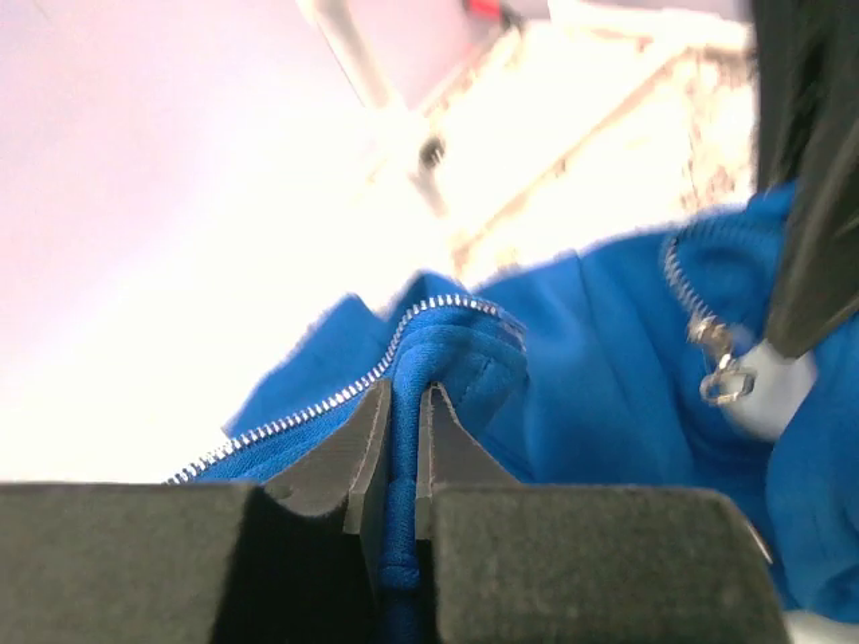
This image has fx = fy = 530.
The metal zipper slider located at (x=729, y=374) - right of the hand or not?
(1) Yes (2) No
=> 1
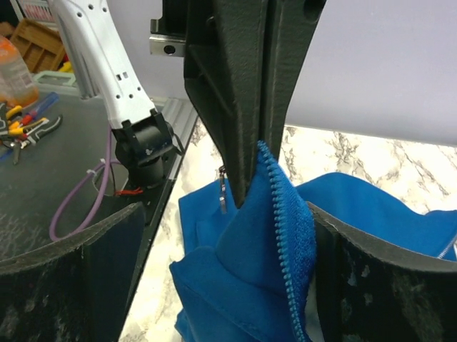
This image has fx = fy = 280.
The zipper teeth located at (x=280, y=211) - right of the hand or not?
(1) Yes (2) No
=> 1
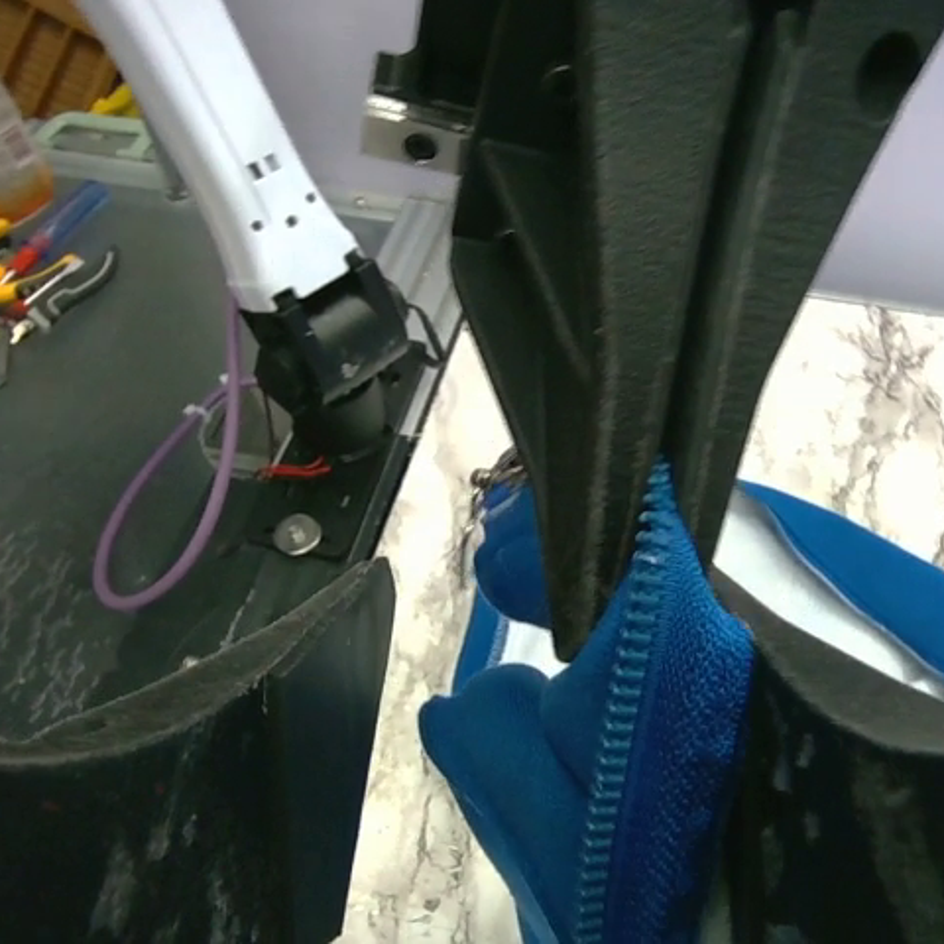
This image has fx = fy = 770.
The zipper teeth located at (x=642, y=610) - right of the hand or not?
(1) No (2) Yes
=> 2
